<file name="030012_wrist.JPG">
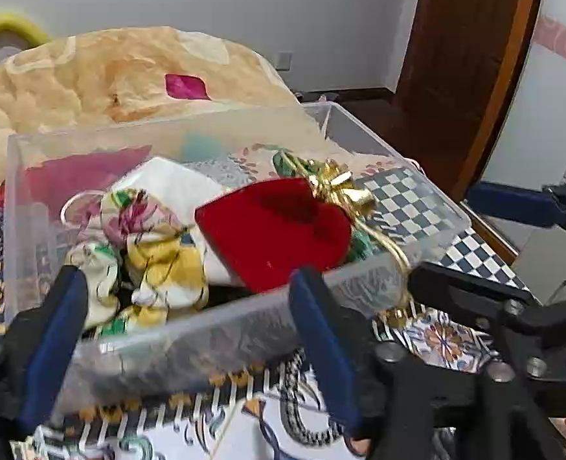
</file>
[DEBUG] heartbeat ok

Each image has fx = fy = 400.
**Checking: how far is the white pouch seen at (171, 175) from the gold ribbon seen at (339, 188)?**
10.3 centimetres

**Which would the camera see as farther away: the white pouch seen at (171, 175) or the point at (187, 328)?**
the white pouch seen at (171, 175)

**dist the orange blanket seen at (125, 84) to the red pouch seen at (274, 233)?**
57.9 centimetres

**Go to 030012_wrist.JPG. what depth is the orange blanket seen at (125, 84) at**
65.0 centimetres

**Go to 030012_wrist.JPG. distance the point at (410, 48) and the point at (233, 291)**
241.4 centimetres

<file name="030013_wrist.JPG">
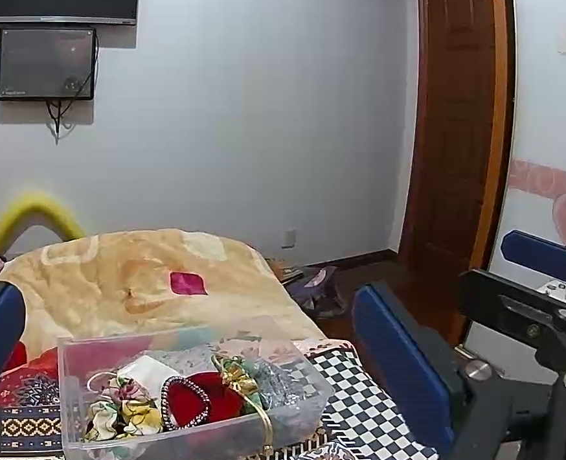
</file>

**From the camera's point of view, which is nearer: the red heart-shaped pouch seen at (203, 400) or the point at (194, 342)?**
the red heart-shaped pouch seen at (203, 400)

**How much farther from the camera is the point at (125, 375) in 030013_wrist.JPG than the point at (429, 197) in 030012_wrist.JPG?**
11.7 centimetres

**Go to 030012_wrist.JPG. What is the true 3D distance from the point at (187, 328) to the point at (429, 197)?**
18.5 centimetres

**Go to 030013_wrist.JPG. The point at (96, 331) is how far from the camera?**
73.4 centimetres

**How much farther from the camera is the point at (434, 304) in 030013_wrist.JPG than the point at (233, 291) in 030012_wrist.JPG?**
196.7 centimetres

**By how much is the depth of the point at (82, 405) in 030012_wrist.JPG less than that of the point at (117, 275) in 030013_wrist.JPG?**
70.7 centimetres

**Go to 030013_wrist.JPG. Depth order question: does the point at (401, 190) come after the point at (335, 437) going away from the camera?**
yes

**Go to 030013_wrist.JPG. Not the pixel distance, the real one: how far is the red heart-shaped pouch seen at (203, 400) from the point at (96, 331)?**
47.9 centimetres

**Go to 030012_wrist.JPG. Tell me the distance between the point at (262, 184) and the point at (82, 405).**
15.6 centimetres

